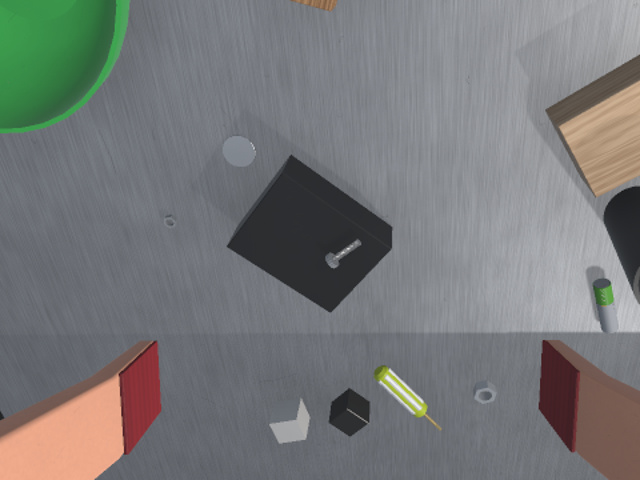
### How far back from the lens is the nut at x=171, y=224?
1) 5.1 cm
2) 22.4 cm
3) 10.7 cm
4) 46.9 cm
4

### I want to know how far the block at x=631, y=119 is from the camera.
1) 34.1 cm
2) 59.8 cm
1

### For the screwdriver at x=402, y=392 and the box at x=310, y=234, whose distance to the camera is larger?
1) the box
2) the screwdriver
2

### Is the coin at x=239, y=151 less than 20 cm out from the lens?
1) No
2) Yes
1

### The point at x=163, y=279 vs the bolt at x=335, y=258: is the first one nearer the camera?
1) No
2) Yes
1

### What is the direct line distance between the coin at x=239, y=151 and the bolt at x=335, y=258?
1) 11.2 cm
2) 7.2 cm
1

